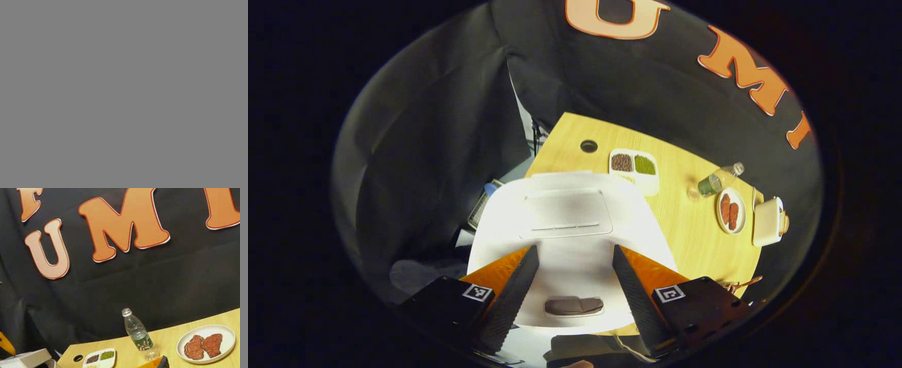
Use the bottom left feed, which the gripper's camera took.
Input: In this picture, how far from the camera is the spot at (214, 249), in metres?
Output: 0.721 metres
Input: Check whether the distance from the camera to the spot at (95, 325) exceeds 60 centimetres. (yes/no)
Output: yes
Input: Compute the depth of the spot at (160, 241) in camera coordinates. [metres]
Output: 0.783 metres
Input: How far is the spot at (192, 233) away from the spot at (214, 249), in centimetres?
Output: 12.6 centimetres
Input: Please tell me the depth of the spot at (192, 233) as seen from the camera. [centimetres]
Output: 73.3 centimetres
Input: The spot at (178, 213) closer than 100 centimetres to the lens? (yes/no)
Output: yes
